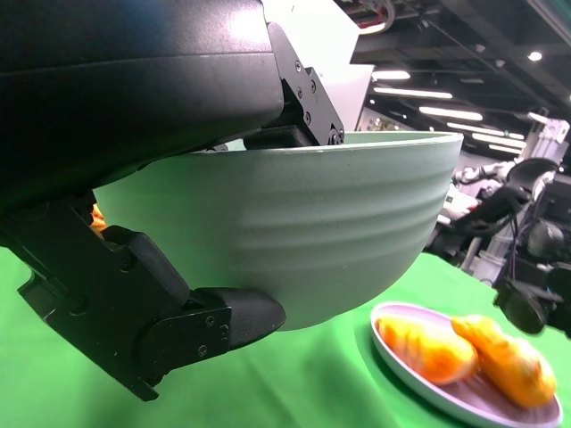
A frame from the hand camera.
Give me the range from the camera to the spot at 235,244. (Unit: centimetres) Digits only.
9.9
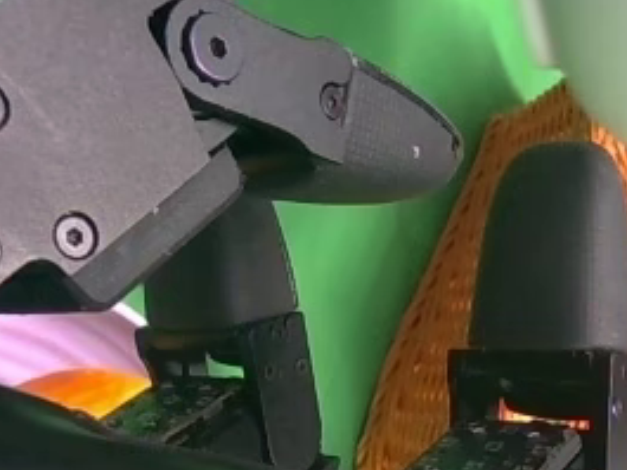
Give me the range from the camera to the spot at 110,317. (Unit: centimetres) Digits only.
26.4
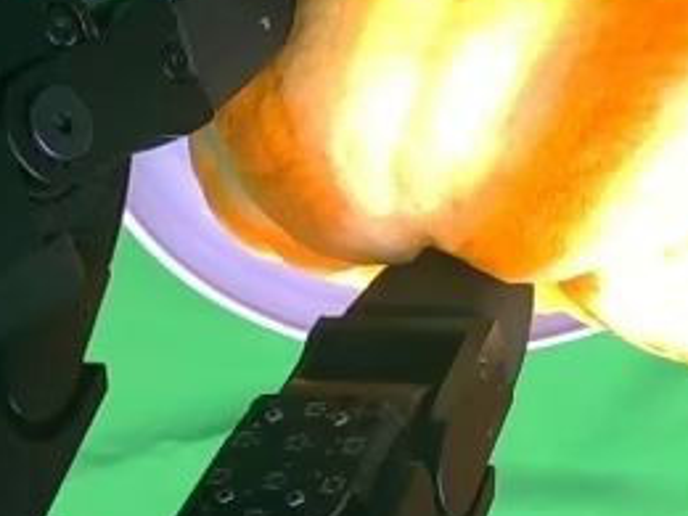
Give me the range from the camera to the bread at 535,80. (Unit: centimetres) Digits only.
15.2
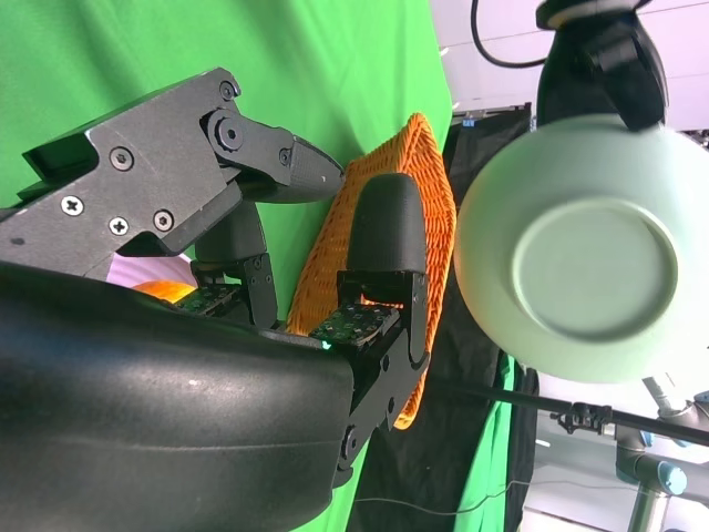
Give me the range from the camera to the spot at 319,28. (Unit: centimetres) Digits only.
41.7
